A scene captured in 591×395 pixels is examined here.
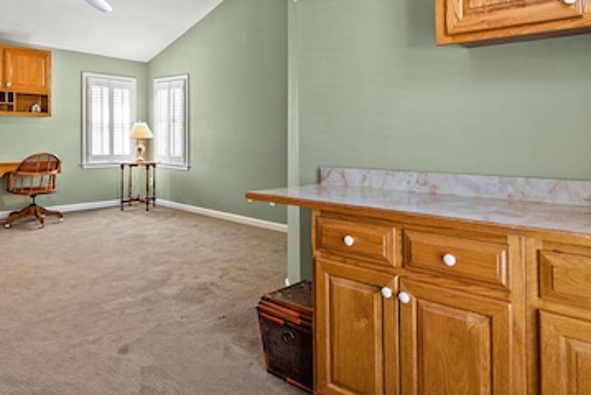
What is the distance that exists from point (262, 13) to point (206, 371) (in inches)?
181

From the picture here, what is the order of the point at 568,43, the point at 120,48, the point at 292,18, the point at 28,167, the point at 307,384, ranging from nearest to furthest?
the point at 568,43 → the point at 307,384 → the point at 292,18 → the point at 28,167 → the point at 120,48

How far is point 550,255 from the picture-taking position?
1.41 meters

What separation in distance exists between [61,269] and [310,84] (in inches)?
109

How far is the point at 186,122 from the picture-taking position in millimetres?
6824

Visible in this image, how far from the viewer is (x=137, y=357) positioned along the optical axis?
2444mm

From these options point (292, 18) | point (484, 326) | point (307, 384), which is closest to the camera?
point (484, 326)

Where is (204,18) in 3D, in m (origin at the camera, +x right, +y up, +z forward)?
(-1.38, 2.71, 6.31)

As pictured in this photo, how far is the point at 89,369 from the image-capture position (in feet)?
7.59

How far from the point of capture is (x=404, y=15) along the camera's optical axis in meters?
2.32

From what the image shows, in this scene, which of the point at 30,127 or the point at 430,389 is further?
the point at 30,127

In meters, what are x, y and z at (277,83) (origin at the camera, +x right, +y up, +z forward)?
(-0.25, 1.49, 5.57)

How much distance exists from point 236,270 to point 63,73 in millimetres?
4618

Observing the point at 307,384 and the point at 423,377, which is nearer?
the point at 423,377

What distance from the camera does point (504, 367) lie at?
153cm

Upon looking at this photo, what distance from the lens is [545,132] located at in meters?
2.00

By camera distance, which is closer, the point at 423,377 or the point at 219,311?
the point at 423,377

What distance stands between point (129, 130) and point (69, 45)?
1.69m

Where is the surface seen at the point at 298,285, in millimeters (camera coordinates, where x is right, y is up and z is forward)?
(4, -468, 2548)

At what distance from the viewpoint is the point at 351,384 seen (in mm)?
1907

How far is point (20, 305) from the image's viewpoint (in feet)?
10.0

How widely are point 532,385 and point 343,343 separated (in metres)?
0.67

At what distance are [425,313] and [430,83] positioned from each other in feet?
3.88
